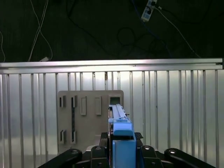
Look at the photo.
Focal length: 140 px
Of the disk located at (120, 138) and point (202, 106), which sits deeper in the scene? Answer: point (202, 106)
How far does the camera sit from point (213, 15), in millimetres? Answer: about 1298 millimetres
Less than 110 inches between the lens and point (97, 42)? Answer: yes
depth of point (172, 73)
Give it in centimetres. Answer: about 44.9 centimetres
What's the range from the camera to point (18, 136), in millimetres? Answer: about 447 millimetres
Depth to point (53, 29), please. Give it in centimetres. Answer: about 128.4 centimetres
